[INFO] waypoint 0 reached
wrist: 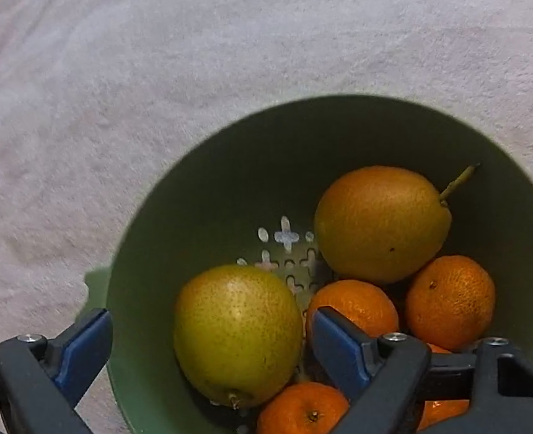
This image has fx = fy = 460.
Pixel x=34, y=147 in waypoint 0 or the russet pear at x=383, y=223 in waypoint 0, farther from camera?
pixel x=34, y=147 in waypoint 0

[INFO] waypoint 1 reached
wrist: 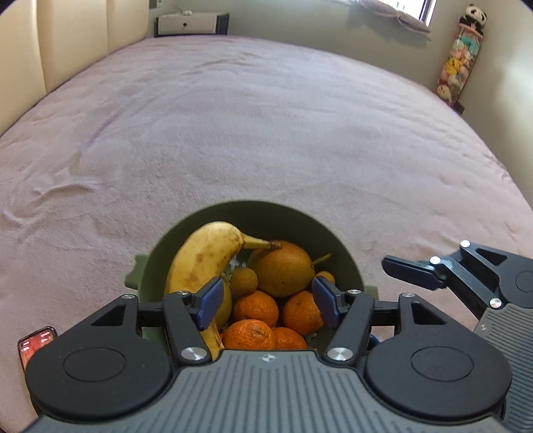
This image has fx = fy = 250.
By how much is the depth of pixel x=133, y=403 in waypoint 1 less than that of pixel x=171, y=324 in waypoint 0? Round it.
18 centimeters

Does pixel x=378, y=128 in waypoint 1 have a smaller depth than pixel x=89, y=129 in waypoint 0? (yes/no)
no

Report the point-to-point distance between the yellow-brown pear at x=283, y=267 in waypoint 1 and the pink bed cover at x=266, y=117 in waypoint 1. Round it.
about 40 centimeters

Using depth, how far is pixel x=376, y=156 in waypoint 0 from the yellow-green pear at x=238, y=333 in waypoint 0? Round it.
about 11 centimeters

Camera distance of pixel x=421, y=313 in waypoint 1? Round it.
about 8 centimeters

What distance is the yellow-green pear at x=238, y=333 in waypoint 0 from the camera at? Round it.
about 19 centimeters

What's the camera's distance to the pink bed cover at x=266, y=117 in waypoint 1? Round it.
about 52 centimeters

